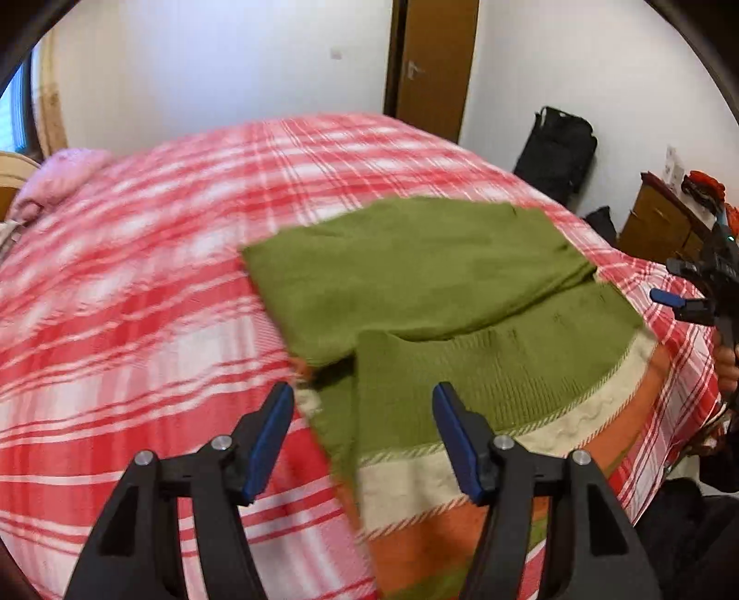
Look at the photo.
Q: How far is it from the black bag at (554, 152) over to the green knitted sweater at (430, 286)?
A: 79.4 in
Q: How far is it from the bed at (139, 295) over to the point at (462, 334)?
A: 12.6 in
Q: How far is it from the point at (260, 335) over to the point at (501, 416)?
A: 7.2 in
